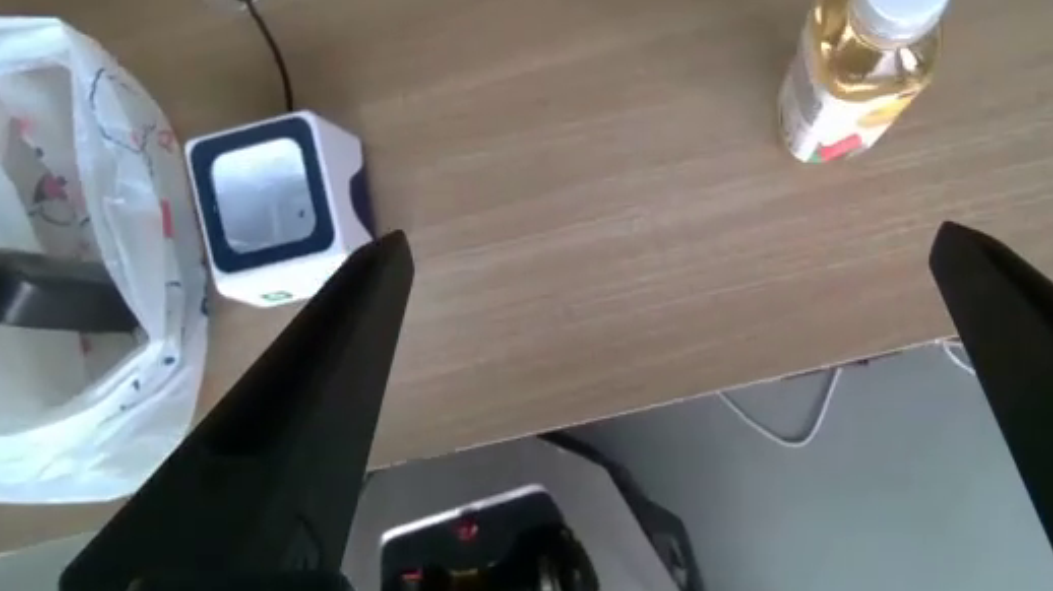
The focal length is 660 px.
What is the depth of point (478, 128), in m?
0.490
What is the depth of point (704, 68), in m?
0.483
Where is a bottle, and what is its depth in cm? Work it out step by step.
Position in the image: (869, 41)
Endpoints: (803, 32), (930, 78)
Size in the image = √((930 − 803)² + (78 − 32)²) = 135 px
Physical size ≈ 6.7 cm
Distance = focal length × physical size / size in the image = 660 × 6.7 / 135 = 32.8 cm
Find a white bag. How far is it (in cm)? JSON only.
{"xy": [82, 399], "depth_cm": 40.1}
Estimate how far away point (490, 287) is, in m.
0.472
